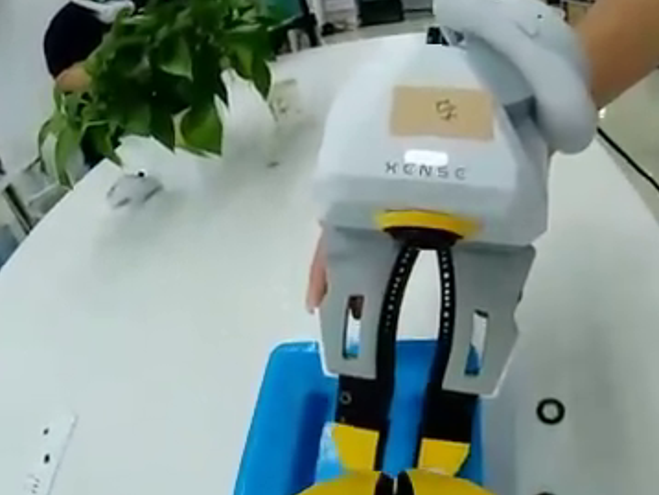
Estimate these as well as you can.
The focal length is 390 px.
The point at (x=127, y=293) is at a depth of 424 millimetres.
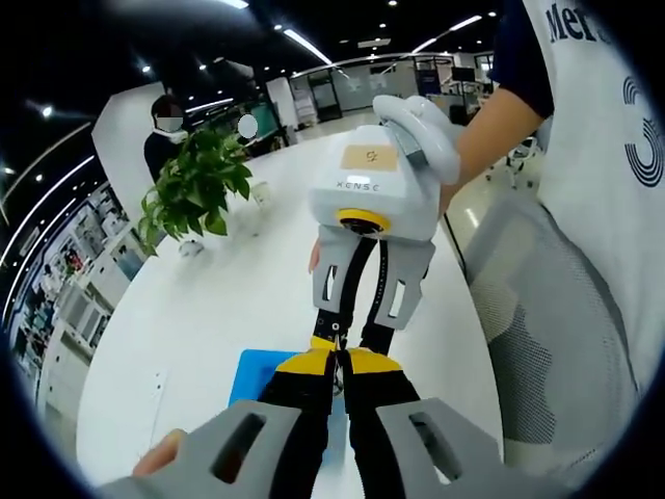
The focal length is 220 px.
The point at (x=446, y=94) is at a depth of 3593 millimetres.
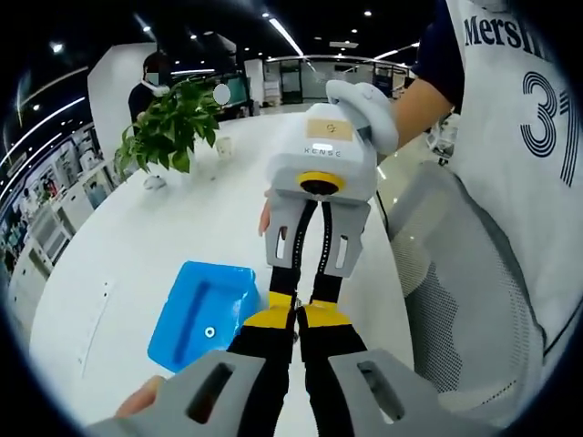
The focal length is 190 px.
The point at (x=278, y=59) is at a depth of 4614 millimetres.
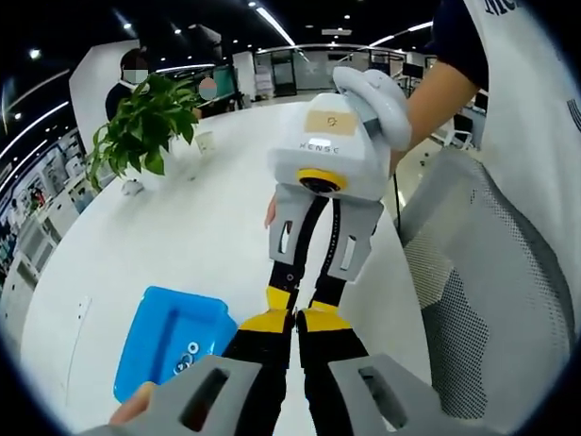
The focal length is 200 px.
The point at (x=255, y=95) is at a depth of 5528 millimetres.
